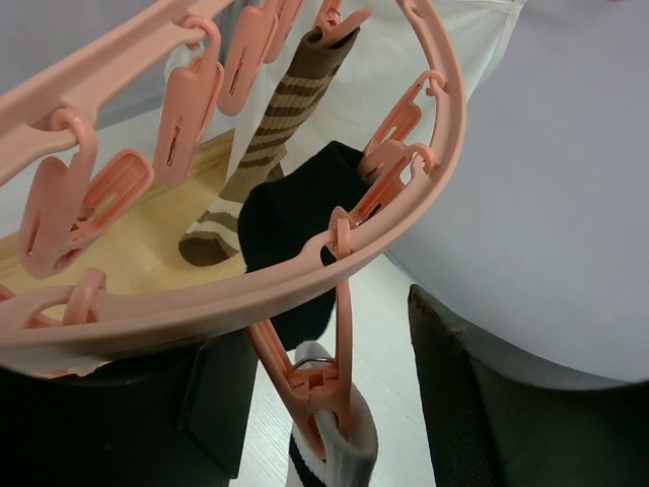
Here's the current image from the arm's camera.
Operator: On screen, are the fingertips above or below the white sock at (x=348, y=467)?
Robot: above
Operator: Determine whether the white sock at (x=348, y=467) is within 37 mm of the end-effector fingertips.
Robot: no
